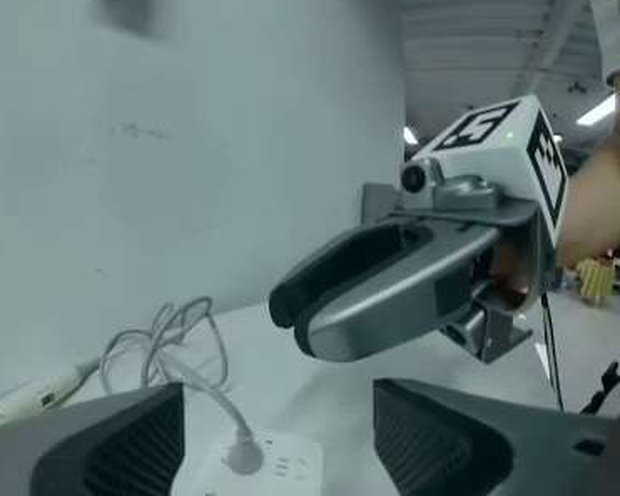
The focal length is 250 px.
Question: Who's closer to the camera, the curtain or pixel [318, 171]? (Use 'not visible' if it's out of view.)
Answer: not visible

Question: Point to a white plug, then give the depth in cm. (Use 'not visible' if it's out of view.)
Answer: [239, 456], 14.8 cm

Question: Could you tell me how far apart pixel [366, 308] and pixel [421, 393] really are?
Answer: roughly 3.8 cm

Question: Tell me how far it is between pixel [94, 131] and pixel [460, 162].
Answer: roughly 38.3 cm

